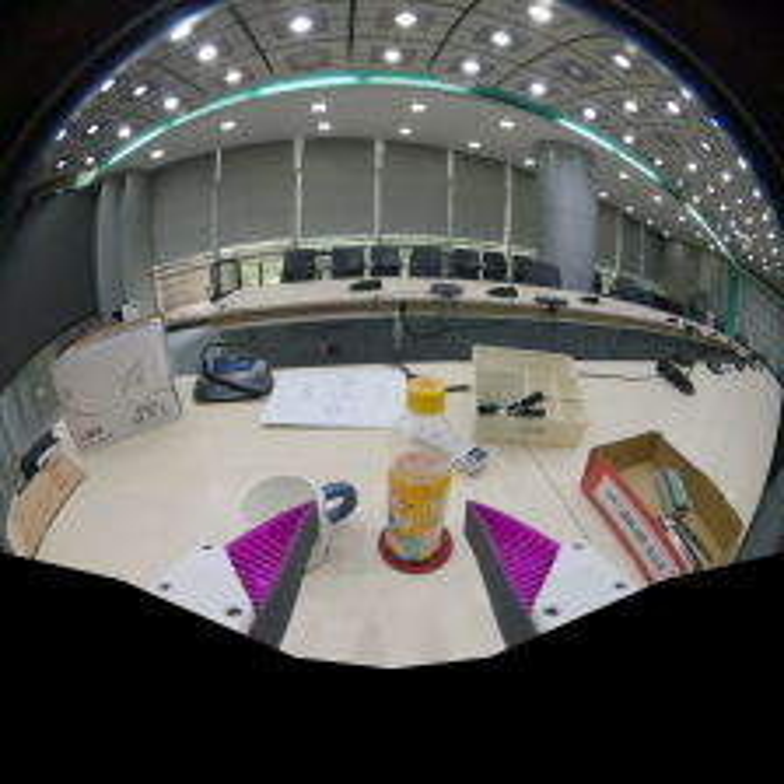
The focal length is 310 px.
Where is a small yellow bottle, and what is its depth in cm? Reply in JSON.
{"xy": [421, 474], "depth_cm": 24.6}
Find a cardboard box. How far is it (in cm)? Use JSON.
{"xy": [617, 481], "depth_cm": 31.7}
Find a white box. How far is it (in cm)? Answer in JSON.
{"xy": [505, 376], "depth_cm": 55.2}
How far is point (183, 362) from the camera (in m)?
2.758
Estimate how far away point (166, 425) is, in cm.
53.3
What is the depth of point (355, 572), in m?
0.298
